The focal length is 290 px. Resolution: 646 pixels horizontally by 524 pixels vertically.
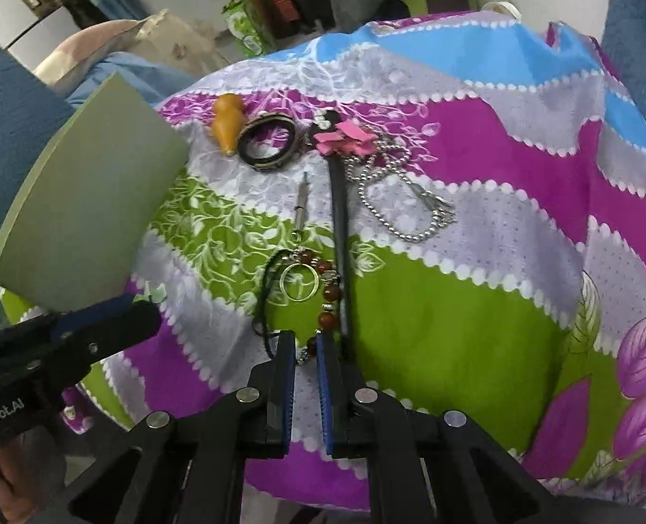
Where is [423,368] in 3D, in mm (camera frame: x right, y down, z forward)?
(44, 45, 113)

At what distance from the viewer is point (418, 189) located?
149 mm

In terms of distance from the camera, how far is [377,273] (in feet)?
0.45

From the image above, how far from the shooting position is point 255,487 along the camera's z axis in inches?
4.54

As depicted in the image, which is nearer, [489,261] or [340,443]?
[340,443]

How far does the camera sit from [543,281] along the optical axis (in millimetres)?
101

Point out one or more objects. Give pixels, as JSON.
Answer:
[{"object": "red bead bracelet", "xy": [327, 299]}, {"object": "ball chain", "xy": [402, 196]}]

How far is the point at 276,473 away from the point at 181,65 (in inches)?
32.32

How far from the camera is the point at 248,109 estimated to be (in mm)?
220

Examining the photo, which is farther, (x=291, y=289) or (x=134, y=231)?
(x=134, y=231)

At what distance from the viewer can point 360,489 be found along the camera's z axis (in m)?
0.10

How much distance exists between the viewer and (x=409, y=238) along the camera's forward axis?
5.53 inches

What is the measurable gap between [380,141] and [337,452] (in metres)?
0.16

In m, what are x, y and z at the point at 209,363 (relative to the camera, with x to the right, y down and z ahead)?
(-0.056, 0.051, 0.130)

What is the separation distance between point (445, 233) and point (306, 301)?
0.255ft

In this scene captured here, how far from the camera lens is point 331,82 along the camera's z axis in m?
0.21

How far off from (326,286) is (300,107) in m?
0.15
